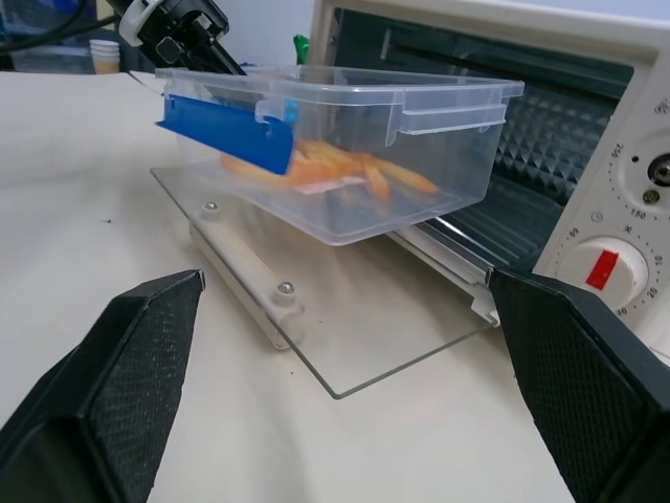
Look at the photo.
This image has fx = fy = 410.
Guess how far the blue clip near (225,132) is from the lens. I'd estimate 9.0 inches.
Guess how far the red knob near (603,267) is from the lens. I'd estimate 8.8 inches.
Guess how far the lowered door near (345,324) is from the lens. I'd estimate 10.1 inches.
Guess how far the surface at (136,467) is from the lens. I'd estimate 2.6 inches.
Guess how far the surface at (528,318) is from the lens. I'd estimate 3.3 inches.
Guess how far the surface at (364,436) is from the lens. I'd estimate 7.5 inches.
